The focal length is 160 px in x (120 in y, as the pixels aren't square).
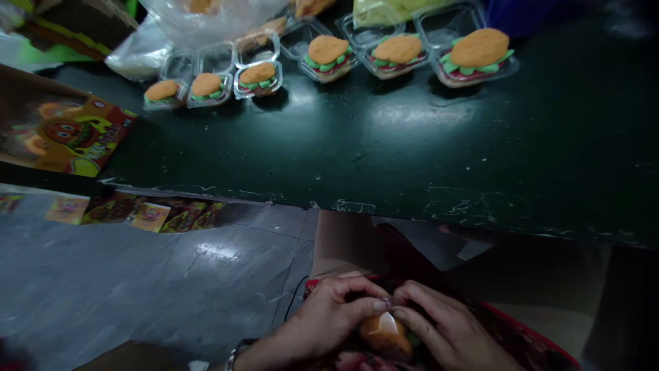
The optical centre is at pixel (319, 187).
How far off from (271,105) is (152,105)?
0.721 feet

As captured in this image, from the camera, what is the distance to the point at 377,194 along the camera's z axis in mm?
211

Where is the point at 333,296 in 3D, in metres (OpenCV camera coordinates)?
(0.015, 0.158, 0.179)

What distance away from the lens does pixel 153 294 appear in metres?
1.087

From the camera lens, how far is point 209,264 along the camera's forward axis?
1.051 meters

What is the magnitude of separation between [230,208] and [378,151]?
1.193 metres

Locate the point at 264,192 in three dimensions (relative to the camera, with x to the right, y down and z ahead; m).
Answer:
(-0.083, 0.010, 0.244)

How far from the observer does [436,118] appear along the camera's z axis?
0.727 ft

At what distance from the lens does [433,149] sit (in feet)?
0.691

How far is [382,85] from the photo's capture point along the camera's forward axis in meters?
0.257

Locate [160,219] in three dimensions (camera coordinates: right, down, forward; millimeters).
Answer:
(-808, 213, 829)

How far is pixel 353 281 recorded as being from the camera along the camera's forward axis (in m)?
0.194

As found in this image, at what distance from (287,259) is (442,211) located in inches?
37.86

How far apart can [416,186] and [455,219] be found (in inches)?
2.45

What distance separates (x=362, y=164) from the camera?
8.89 inches

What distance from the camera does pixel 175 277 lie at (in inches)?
42.50
